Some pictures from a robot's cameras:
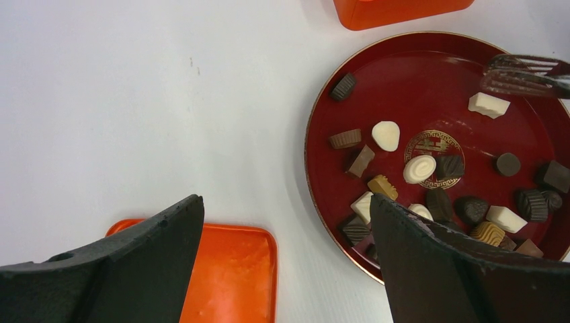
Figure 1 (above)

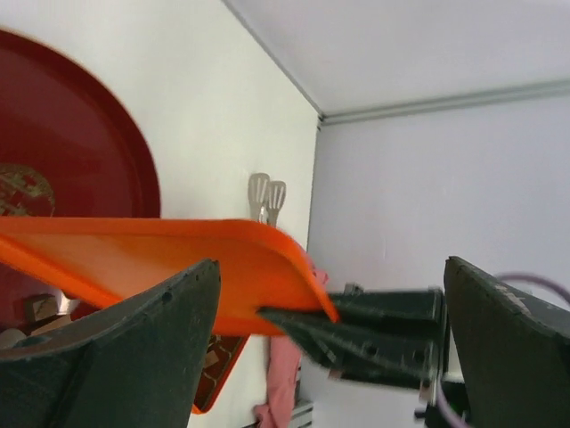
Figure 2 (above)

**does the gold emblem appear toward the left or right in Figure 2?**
left

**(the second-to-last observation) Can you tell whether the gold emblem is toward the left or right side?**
right

